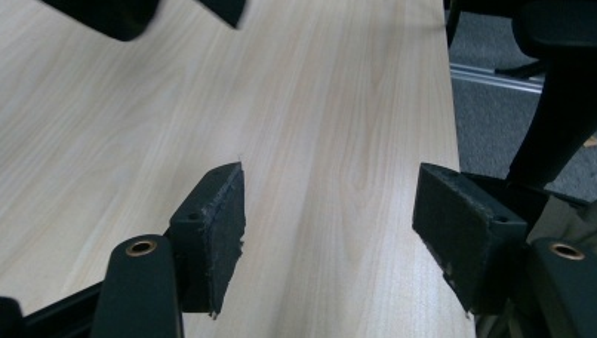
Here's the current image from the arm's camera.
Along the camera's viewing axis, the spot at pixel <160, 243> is 6.9 cm out.
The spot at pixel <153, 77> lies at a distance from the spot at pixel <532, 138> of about 47.1 cm.
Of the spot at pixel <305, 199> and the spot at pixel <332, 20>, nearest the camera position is the spot at pixel <305, 199>.
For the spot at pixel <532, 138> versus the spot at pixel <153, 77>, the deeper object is the spot at pixel <532, 138>.
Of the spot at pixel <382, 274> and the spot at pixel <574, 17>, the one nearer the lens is the spot at pixel <382, 274>.
